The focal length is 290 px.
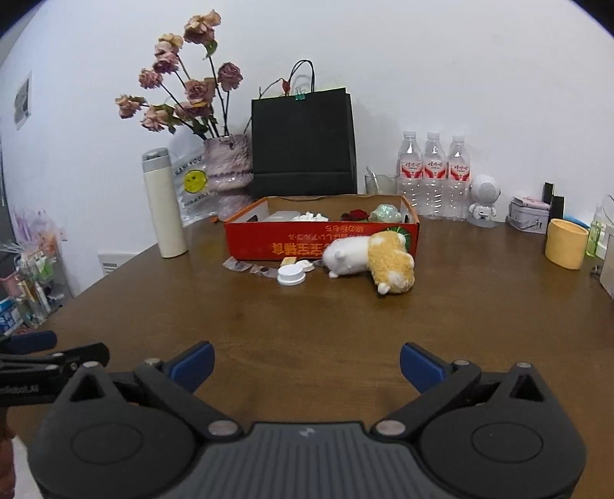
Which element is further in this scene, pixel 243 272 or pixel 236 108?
pixel 236 108

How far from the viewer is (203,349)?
0.386ft

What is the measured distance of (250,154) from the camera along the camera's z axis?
728mm

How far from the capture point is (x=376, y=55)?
56.0cm

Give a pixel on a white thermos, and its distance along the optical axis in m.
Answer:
[163,204], 0.513 m

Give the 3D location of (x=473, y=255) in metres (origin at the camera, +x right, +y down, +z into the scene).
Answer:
(0.310, -0.041, 0.471)

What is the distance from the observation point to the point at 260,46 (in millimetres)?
609

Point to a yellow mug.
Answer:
[566, 244]

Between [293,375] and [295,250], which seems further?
[295,250]

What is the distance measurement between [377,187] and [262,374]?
0.599 m

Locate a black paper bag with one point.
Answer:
(303, 142)

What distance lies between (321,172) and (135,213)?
82.4 cm

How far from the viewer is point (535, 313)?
294mm

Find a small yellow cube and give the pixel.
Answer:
(289, 262)

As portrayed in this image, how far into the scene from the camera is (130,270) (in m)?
0.522

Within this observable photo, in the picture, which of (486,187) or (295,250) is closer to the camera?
(295,250)

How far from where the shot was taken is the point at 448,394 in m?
0.068

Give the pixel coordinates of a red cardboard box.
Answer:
[319,242]

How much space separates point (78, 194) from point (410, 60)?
1530mm

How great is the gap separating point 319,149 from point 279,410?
0.576 m

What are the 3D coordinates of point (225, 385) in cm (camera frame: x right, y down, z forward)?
(-7.8, 10.2, 24.7)

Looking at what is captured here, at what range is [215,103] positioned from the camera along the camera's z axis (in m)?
0.651
